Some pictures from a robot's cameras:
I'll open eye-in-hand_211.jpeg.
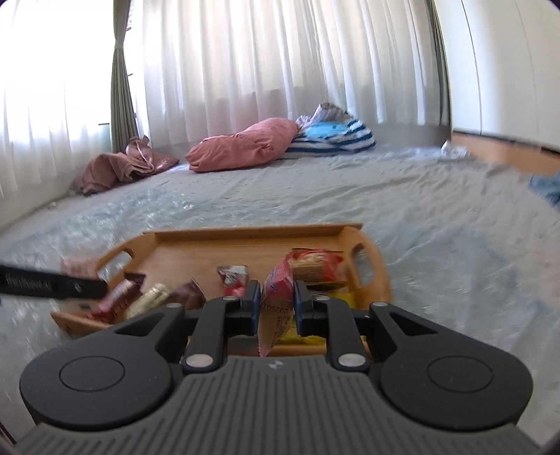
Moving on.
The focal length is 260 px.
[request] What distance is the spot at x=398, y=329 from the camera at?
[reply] 6.8 centimetres
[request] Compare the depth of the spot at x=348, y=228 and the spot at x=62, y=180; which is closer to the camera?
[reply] the spot at x=348, y=228
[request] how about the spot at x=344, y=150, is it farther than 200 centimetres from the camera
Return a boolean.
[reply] false
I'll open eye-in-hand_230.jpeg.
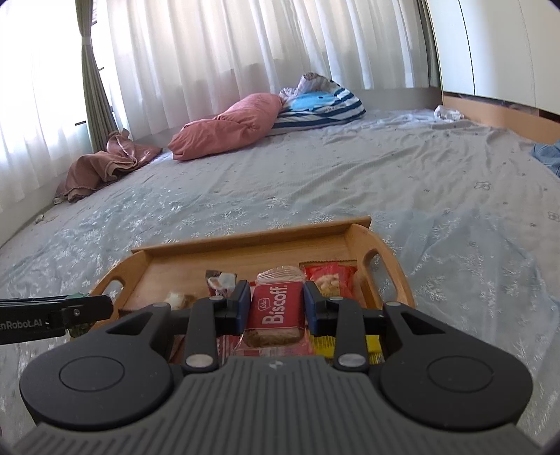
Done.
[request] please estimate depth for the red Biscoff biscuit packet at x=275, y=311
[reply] 12.0 centimetres
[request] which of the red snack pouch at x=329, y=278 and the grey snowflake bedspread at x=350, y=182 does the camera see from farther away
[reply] the grey snowflake bedspread
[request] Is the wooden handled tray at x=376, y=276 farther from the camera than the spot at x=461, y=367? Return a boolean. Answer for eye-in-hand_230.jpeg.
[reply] true
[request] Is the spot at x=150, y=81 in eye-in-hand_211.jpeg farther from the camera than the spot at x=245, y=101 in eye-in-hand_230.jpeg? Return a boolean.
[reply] true
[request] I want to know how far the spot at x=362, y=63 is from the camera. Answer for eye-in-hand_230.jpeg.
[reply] 132.4 centimetres
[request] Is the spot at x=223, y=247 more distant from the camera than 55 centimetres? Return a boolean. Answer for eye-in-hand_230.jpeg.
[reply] false
